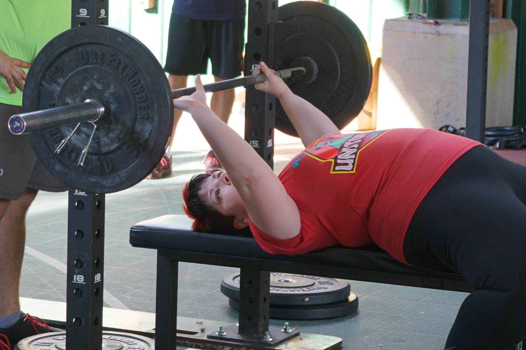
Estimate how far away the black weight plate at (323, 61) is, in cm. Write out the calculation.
Edges: (338, 9), (339, 128)
Real span ≈ 34.0 cm
Span in the image = sqrt((339 - 338)^2 + (128 - 9)^2) = 119 px
Focal length ≈ 1240 px
Depth = focal length * real span / span in the image = 1240 * 34.0 / 119 = 354.3 cm
